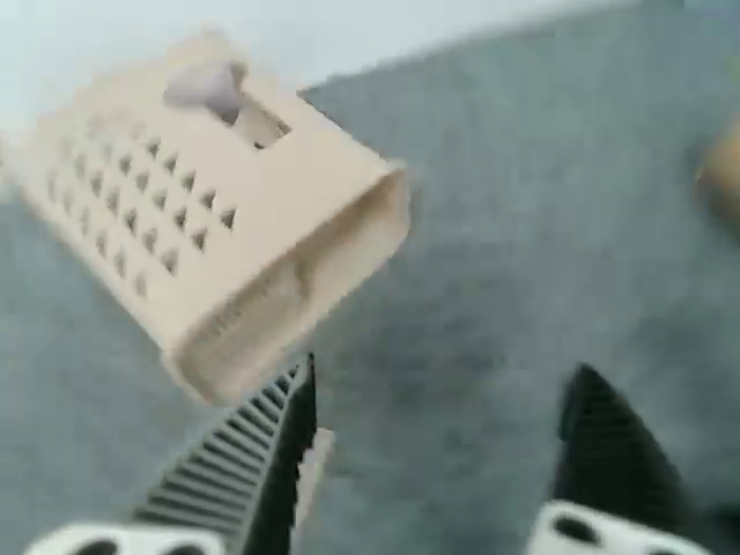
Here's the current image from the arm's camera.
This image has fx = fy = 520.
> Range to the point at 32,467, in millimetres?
266 mm
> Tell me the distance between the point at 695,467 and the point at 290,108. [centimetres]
23.7 cm
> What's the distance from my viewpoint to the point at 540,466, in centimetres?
22.4 cm
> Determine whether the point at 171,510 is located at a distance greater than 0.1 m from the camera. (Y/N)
N
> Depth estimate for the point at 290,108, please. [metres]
0.249 m
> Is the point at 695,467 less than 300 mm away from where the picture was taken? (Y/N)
Y
